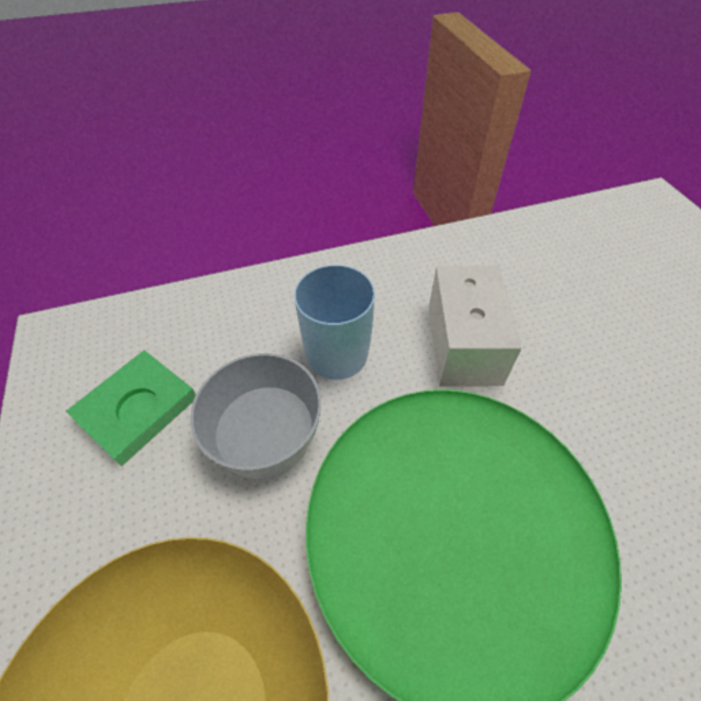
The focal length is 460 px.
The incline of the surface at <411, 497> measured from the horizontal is 0 degrees.
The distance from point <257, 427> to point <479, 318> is 10 in.
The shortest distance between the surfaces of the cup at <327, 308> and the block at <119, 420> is 5 in.
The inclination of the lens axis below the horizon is 55 degrees.
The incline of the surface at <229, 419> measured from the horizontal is 1 degree.
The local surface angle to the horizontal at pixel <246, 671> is 0 degrees.
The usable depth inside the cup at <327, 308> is 4 in.
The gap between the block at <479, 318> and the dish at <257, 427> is 5 in.
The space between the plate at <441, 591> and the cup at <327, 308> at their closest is 2 in.
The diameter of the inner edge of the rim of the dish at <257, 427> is 4 in.
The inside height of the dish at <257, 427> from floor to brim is 2 in.
